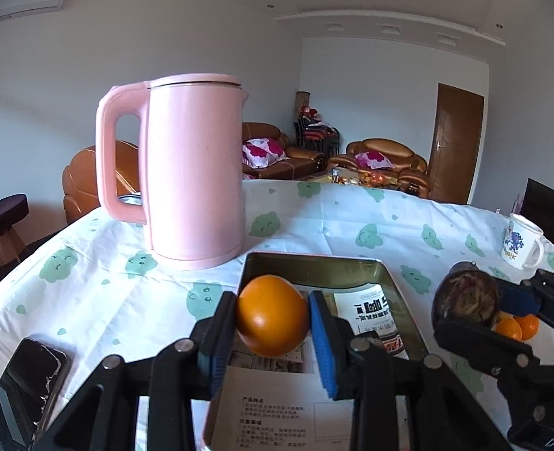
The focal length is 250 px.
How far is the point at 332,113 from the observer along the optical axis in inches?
164.61

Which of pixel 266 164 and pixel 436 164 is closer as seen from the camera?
pixel 266 164

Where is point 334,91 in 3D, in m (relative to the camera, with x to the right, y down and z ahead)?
(1.067, -2.478, 4.024)

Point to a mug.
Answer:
(522, 240)

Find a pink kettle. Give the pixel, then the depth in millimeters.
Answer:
(190, 169), 253 millimeters

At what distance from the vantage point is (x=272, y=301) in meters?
0.10

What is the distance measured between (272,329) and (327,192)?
379mm

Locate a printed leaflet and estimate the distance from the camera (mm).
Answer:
[291,417], 135 mm

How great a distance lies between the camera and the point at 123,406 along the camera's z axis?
4.6 cm

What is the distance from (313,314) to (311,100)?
4905mm

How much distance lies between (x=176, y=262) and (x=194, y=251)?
0.03 m

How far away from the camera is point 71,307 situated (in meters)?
0.19

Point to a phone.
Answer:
[22,400]

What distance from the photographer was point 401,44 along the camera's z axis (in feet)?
10.11

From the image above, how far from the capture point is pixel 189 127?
0.770ft

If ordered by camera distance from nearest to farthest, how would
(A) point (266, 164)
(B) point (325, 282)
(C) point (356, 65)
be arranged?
(B) point (325, 282) < (A) point (266, 164) < (C) point (356, 65)

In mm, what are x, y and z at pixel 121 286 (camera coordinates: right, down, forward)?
(-181, 69, 241)

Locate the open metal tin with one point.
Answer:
(322, 266)

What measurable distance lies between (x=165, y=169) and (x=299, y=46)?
507.1 centimetres

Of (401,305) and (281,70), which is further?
(281,70)

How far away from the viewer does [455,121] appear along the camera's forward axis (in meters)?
3.12

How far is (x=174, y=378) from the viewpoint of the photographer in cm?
5.8
